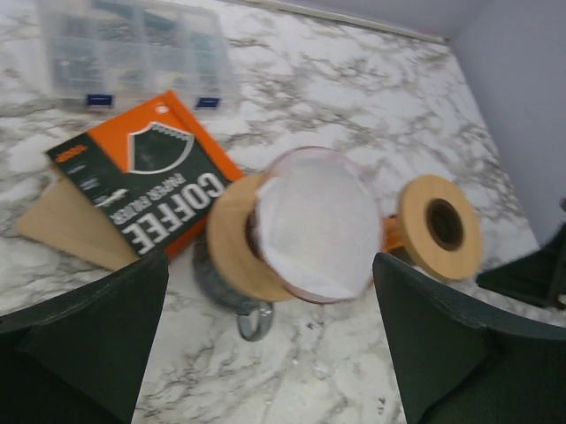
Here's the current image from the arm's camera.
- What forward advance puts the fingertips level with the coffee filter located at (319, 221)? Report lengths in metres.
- 0.074 m in the pointing direction.
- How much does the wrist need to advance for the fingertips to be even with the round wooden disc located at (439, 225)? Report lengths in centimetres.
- 16.0 cm forward.
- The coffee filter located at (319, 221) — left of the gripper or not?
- No
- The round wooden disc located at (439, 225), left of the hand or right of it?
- My answer: right.
